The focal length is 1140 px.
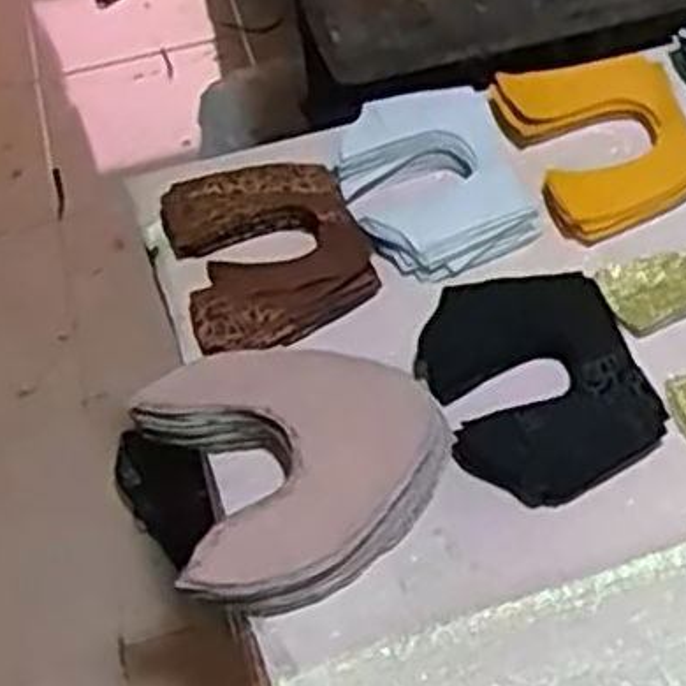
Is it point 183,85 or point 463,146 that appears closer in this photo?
point 463,146

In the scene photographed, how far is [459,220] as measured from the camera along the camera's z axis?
829 millimetres

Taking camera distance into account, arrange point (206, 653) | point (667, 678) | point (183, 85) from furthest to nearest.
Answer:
point (183, 85), point (206, 653), point (667, 678)

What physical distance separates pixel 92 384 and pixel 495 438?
125.5 centimetres

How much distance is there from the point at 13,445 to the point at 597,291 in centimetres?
113.8

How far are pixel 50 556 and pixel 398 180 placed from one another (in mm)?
957

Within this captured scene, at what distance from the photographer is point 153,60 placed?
2.328 meters

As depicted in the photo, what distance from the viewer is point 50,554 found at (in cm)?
160.8

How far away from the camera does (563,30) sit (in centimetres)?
103.3

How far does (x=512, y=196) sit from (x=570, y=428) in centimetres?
21.3

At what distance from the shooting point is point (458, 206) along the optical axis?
0.833 metres

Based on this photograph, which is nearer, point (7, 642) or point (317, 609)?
point (317, 609)

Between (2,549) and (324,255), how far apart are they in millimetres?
1000

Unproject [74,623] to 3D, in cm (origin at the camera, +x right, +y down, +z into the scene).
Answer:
(-36.7, 38.4, 156.4)

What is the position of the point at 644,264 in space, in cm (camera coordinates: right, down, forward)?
(20.9, -5.4, 79.0)

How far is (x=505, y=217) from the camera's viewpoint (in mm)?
837

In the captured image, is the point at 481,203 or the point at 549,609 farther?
the point at 481,203

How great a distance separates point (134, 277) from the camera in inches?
74.03

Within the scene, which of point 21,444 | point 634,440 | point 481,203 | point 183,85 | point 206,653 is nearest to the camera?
point 634,440

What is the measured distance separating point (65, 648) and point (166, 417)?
0.940m

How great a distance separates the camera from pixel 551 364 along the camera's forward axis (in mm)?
771

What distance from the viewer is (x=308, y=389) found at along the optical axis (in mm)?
722

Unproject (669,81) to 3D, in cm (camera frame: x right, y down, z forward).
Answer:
(25.9, -20.7, 90.4)
